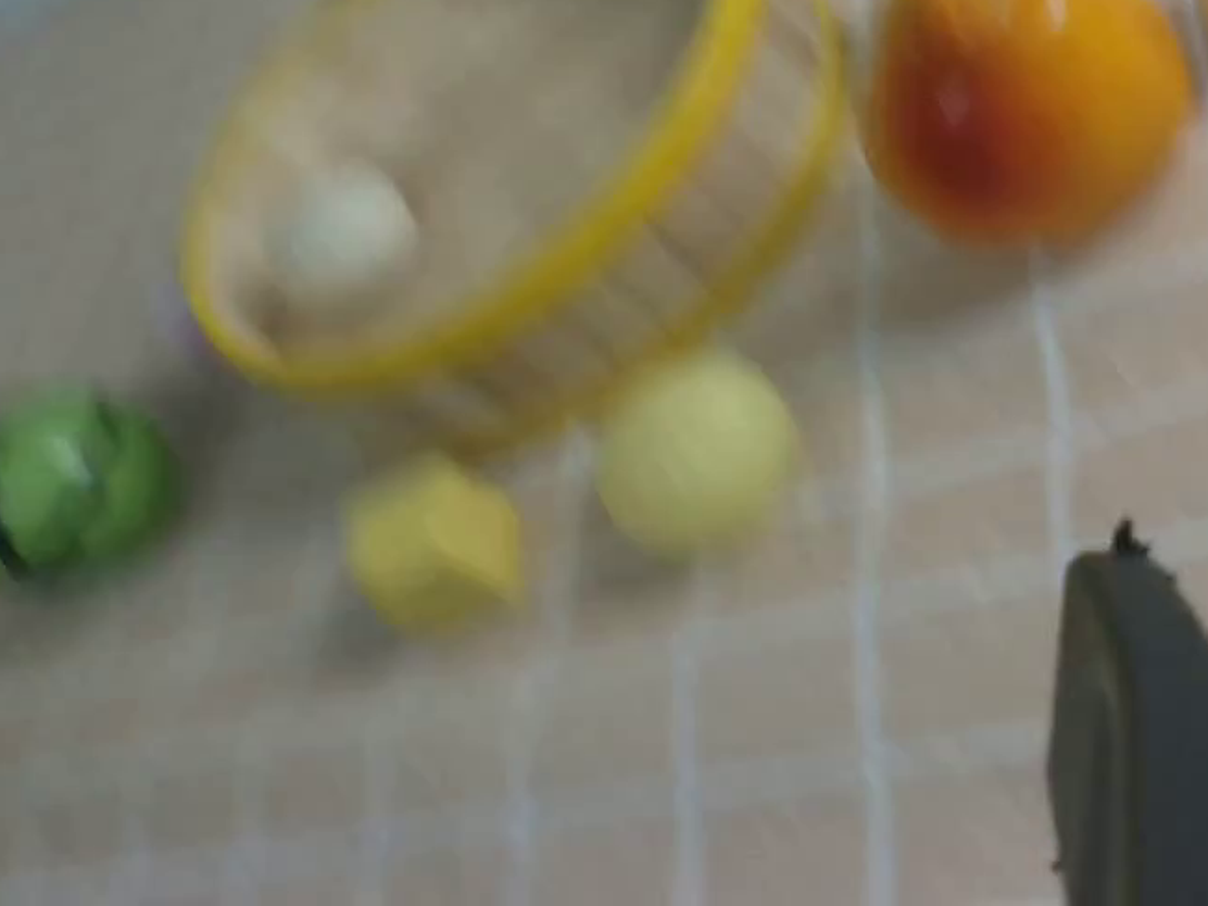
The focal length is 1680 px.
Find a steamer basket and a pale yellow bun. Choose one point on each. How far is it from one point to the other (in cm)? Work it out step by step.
Steamer basket: at (712, 36), depth: about 44.6 cm
Pale yellow bun: at (697, 453), depth: about 41.0 cm
Difference in the image plane: about 10.7 cm
Depth difference = 44.6 - 41.0 = 3.6 cm
Straight-line distance = sqrt(difference in the image plane^2 + depth difference^2) = sqrt(10.7^2 + 3.6^2) = 11.3 cm
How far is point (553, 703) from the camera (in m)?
0.434
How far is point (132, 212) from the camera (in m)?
0.730
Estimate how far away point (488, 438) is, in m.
0.498
